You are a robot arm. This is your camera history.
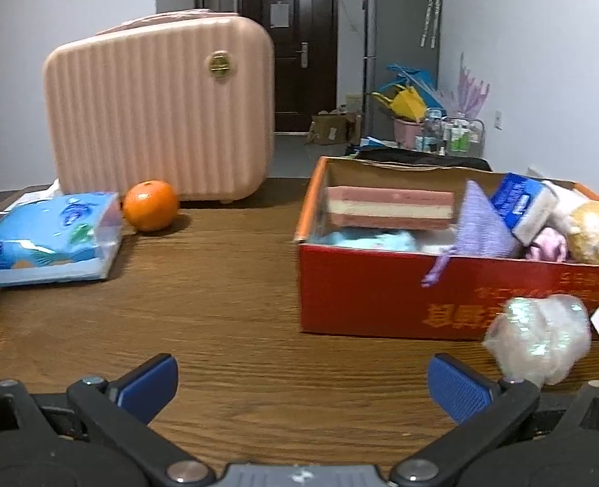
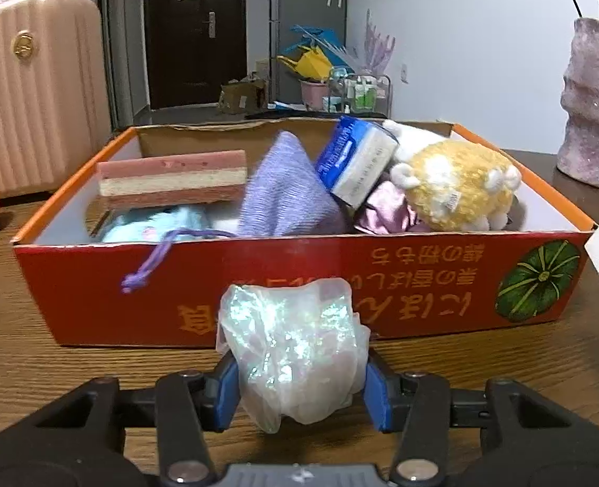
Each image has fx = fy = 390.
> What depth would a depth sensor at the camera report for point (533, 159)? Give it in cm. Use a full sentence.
Point (533, 159) is at a depth of 53.0 cm.
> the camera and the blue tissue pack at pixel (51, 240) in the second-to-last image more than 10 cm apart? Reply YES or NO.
YES
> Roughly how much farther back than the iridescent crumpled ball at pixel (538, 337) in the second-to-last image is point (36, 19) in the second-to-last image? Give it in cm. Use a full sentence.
The range offset of point (36, 19) in the second-to-last image beyond the iridescent crumpled ball at pixel (538, 337) in the second-to-last image is 194.5 cm.
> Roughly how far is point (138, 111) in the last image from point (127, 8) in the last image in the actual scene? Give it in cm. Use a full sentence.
Taking depth into account, point (138, 111) in the last image and point (127, 8) in the last image are 118.8 cm apart.
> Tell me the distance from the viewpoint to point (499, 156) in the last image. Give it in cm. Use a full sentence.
Point (499, 156) in the last image sits 23.2 cm from the camera.
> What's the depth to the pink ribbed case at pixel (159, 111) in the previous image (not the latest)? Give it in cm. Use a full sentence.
The distance between the lens and the pink ribbed case at pixel (159, 111) in the previous image (not the latest) is 43.1 cm.
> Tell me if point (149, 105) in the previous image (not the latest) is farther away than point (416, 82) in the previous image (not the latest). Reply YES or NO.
NO
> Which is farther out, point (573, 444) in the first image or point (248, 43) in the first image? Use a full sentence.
Of point (573, 444) in the first image and point (248, 43) in the first image, the more remote from the camera is point (248, 43) in the first image.
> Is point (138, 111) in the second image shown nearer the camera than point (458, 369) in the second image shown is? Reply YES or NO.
NO
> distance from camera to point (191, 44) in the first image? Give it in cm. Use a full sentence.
Point (191, 44) in the first image sits 39.5 cm from the camera.
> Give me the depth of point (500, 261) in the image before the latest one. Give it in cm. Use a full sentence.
The depth of point (500, 261) in the image before the latest one is 22.4 cm.
